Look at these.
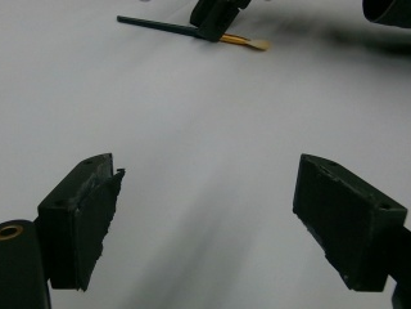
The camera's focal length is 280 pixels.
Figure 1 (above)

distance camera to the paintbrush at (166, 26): 292 mm
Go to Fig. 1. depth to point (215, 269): 169 mm
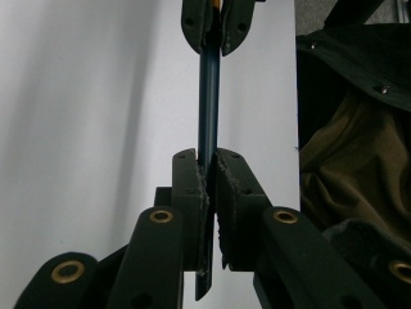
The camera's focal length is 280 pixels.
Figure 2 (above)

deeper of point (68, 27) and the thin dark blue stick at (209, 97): Point (68, 27)
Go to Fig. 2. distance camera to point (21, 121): 169 mm
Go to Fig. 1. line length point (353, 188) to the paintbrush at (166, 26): 270 mm
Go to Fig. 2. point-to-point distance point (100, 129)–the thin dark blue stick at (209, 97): 112 mm
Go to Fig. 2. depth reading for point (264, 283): 72 mm
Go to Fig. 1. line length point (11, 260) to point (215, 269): 132 mm
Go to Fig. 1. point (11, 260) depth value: 55 mm
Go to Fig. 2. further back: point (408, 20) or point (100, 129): Point (408, 20)
